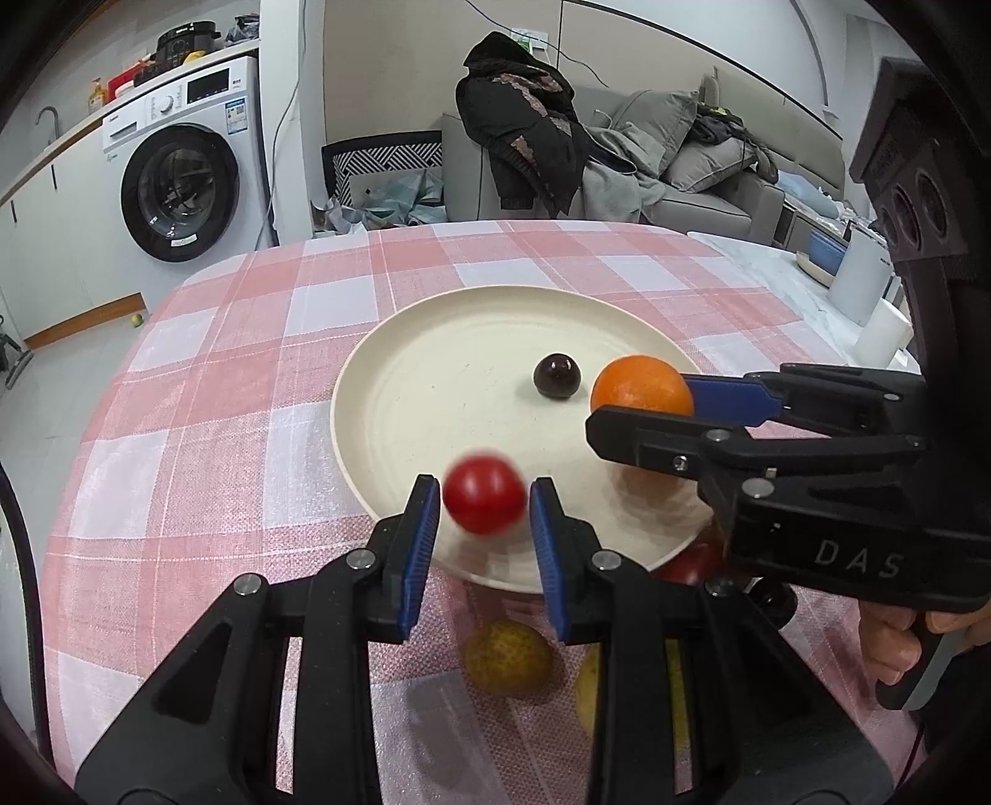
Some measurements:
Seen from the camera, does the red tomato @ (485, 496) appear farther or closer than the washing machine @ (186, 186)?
closer

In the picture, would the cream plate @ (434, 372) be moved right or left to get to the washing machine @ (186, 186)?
left

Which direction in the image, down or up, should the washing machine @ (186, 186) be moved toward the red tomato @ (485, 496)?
down

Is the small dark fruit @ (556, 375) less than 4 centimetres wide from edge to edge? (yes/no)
yes

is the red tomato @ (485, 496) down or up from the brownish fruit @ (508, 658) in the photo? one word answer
up

